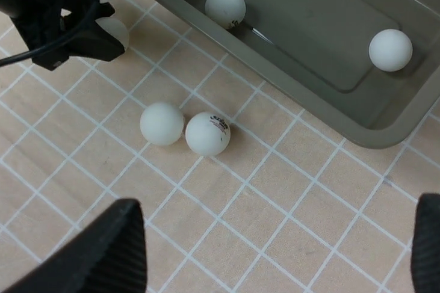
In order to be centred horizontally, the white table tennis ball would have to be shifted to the left.
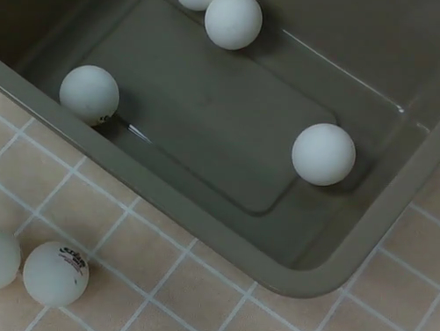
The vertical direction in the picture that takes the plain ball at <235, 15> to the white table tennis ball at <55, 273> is down.
